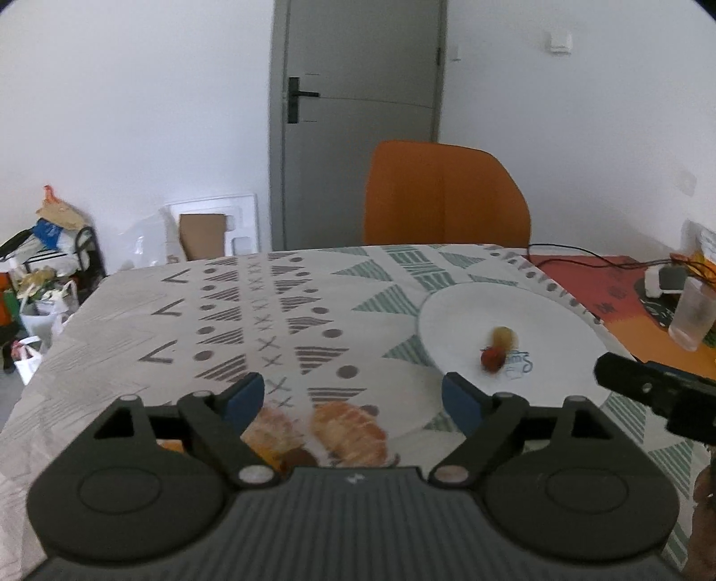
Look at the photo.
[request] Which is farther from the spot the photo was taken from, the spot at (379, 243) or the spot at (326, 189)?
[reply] spot at (326, 189)
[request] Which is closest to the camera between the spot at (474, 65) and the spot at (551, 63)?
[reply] spot at (551, 63)
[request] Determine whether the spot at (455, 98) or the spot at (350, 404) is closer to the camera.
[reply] spot at (350, 404)
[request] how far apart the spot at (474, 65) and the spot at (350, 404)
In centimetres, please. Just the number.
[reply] 160.4
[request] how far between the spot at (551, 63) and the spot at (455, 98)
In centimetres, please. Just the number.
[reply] 66.3
